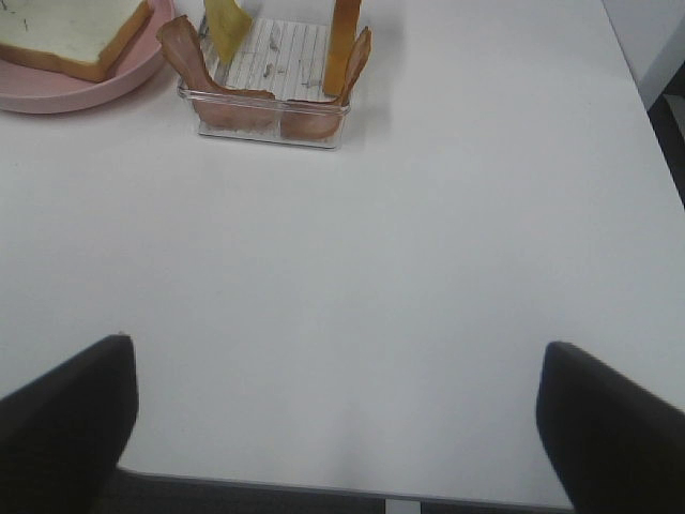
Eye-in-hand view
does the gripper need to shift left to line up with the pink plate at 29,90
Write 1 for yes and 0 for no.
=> 1
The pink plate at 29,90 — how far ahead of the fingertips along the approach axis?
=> 0.365 m
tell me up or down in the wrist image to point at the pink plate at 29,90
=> up
